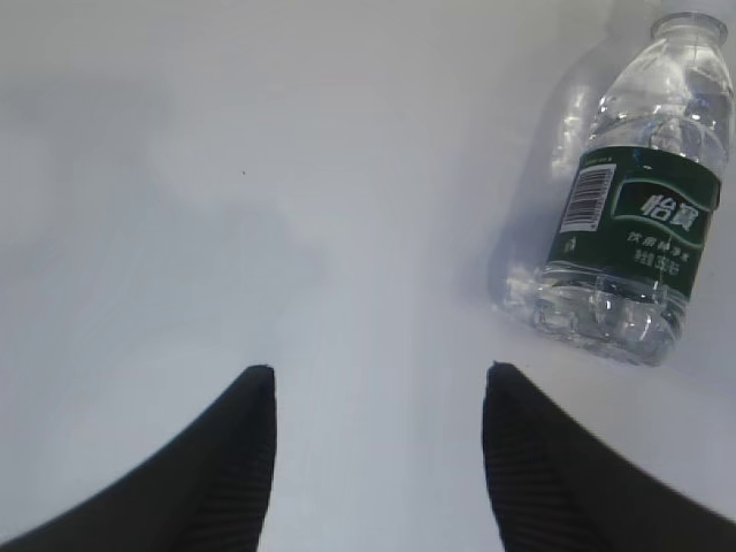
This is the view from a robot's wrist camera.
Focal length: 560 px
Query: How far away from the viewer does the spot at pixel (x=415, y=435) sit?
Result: 28.1 centimetres
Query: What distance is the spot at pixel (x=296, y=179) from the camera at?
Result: 30.9 centimetres
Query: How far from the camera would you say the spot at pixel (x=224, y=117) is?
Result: 31.9 centimetres
